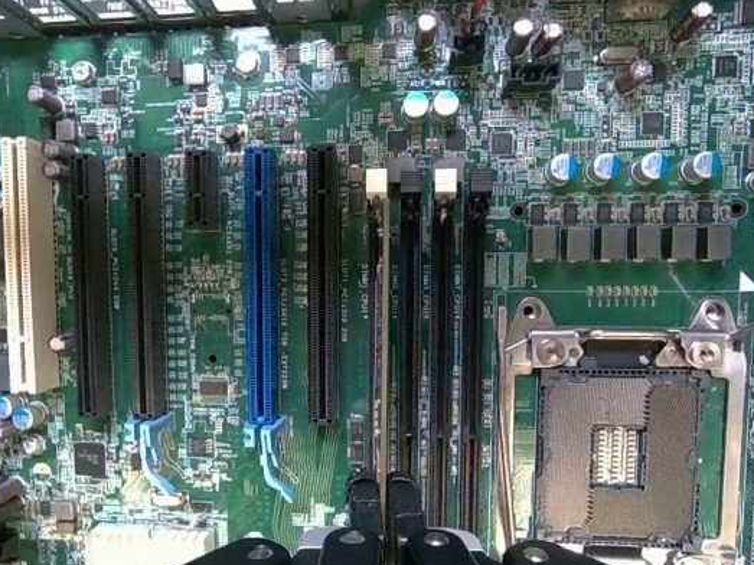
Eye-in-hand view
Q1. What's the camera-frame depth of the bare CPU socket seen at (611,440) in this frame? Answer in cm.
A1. 18.3 cm

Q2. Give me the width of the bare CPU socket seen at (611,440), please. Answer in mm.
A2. 49 mm

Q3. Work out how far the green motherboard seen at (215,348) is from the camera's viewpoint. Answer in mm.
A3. 198 mm

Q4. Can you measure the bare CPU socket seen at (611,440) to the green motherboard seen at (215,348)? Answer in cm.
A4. 13.5 cm

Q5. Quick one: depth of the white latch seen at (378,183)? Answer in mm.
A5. 170 mm

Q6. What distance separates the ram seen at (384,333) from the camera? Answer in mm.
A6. 185 mm

